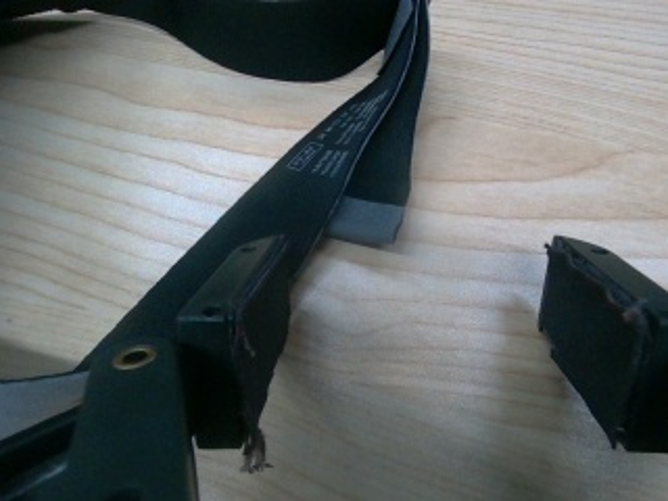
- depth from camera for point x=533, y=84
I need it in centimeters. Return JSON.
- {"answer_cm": 14.4}
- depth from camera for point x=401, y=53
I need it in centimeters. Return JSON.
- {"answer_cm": 13.9}
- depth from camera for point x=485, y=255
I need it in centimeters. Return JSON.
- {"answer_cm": 11.5}
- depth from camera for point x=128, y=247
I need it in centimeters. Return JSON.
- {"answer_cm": 12.4}
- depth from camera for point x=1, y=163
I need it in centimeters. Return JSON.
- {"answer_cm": 14.2}
